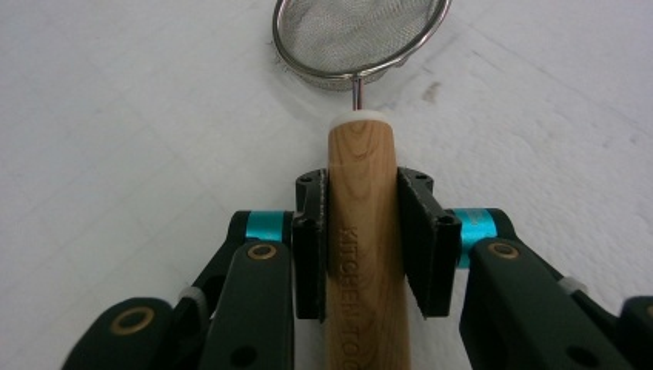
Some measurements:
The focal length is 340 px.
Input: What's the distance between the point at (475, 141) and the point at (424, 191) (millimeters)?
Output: About 54 millimeters
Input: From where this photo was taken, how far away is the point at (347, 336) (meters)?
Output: About 0.074 meters
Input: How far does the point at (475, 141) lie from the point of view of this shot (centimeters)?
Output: About 12.0 centimeters
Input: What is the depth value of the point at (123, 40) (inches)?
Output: About 5.7 inches
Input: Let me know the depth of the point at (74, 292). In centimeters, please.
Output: About 10.4 centimeters
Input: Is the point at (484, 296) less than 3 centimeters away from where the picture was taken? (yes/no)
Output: No
